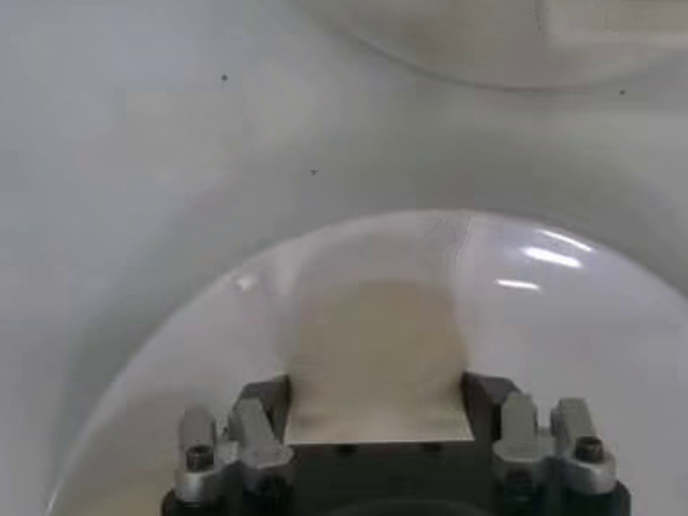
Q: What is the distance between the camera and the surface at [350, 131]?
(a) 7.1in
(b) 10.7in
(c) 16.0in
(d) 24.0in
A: (b) 10.7in
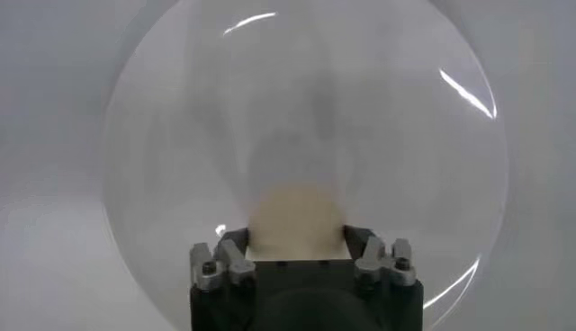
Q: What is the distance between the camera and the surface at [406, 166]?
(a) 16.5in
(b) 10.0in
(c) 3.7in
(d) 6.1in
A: (b) 10.0in
